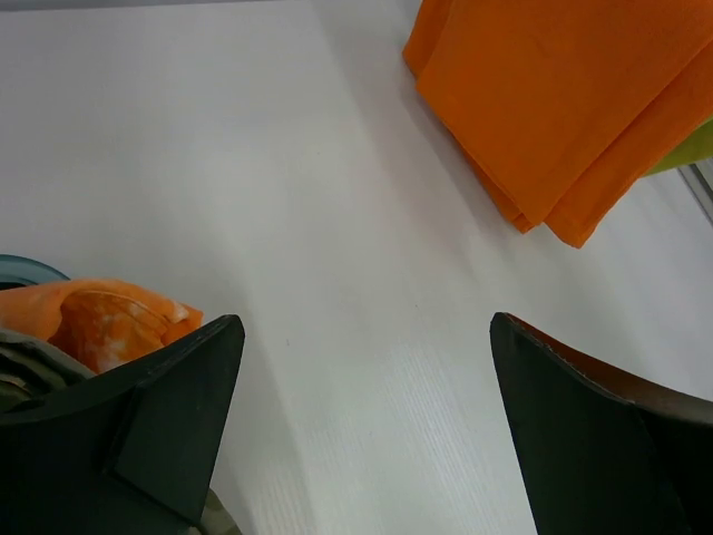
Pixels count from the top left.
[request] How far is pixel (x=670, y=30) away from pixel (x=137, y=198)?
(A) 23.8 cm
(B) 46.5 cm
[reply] (B)
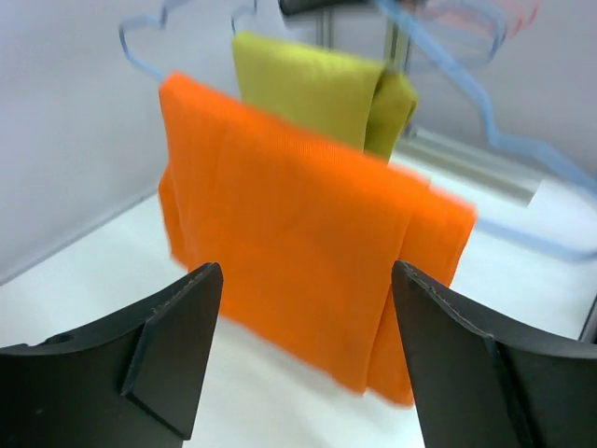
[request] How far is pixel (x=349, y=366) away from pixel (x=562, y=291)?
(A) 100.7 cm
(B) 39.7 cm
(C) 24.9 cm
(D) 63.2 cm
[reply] (B)
